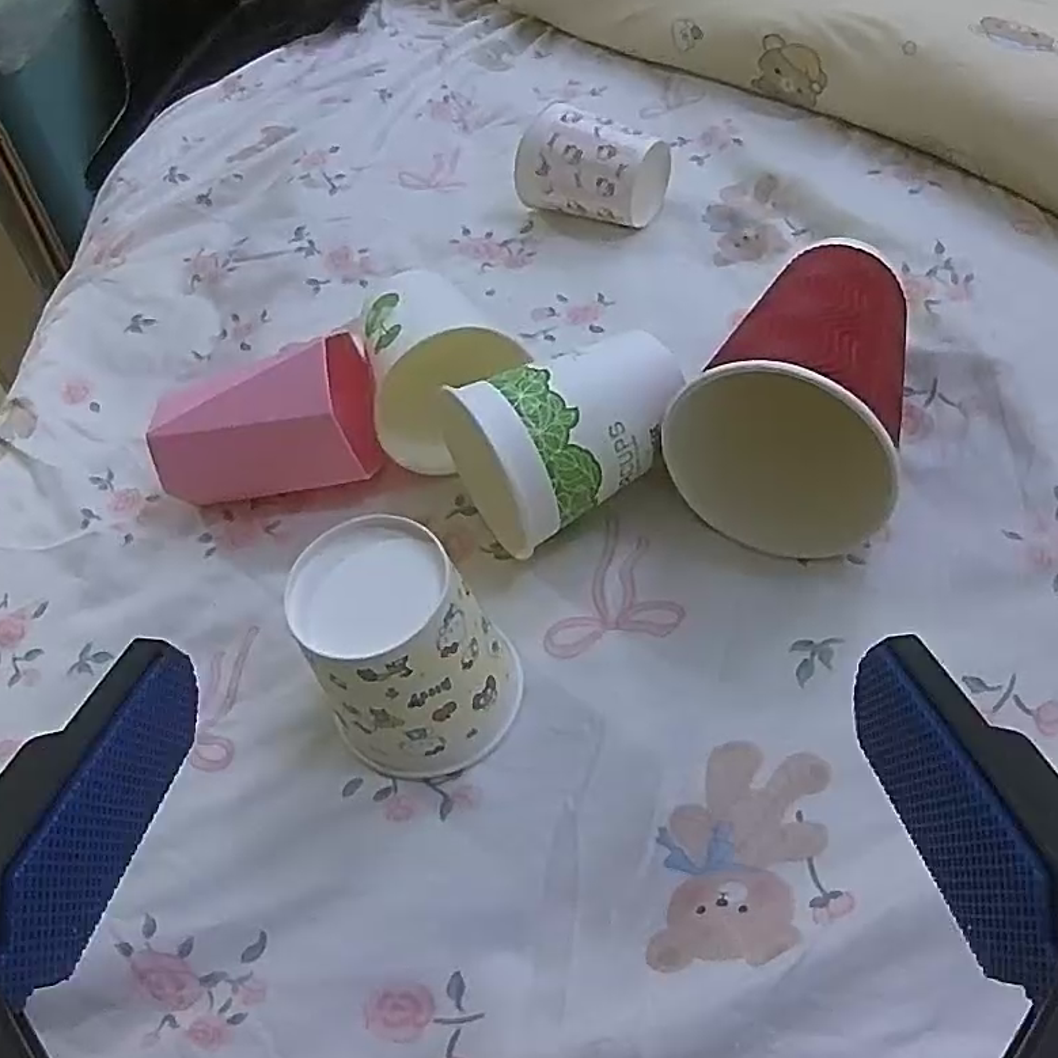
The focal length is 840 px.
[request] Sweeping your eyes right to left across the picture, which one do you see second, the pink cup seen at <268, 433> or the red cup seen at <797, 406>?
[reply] the pink cup
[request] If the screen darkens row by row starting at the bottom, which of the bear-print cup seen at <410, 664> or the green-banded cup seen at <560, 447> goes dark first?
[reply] the bear-print cup
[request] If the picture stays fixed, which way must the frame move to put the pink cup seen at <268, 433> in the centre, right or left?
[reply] left
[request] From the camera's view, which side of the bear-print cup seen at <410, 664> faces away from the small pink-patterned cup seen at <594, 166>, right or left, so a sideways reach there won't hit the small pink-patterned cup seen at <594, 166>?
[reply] left
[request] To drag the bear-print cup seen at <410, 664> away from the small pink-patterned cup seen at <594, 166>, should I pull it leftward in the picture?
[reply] yes
